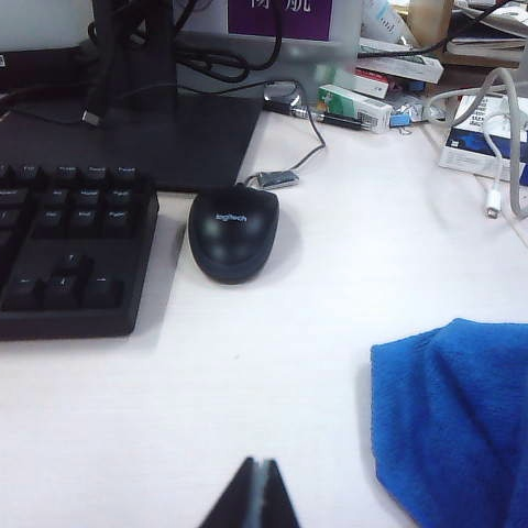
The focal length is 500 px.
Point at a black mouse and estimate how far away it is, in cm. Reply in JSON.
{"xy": [234, 230], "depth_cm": 32.3}
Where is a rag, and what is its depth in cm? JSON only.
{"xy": [508, 422], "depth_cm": 22.2}
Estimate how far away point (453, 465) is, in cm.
21.6
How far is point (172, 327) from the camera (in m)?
0.292
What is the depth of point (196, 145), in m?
0.471
